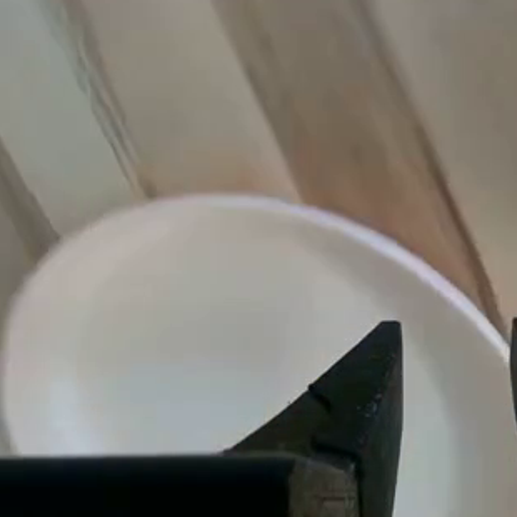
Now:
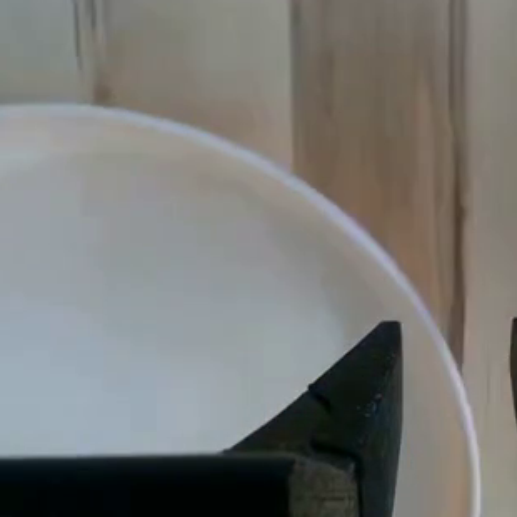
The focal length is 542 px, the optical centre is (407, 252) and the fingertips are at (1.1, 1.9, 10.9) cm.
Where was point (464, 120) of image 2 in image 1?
[410, 103]
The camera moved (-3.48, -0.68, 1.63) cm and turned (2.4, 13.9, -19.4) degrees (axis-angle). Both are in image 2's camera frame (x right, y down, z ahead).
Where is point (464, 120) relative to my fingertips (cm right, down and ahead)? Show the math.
In image 1: (410, 103)
Lens distortion: small
With the camera's turn undone = (410, 103) rotated by (-2.4, -13.9, 19.4) degrees = (326, 112)
Parallax in x = 326 - 464 = -138 px
Pixels from centre = 326 - 407 = -81 px
Depth = (focal length * move right - pixels from centre * move ahead) / parallax = (542 * (-3.48) - (-81) * 1.63) / (-138) = (-1886.16 - (-132.03)) / (-138) = -1754.13 / (-138) = 12.7 cm
Right of the camera = (x - centre x) * depth / focal length = (464 - 407) * 12.7 / 542 = 1.3 cm
Down from the camera = (y - centre y) * depth / focal length = (120 - 252) * 12.7 / 542 = -3.1 cm
Offset = (right, down, depth) - fingertips = (1.3, -3.1, 12.7) - (1.1, 1.9, 10.9) = (0.2, -5.0, 1.8) cm
Between the fingers? no
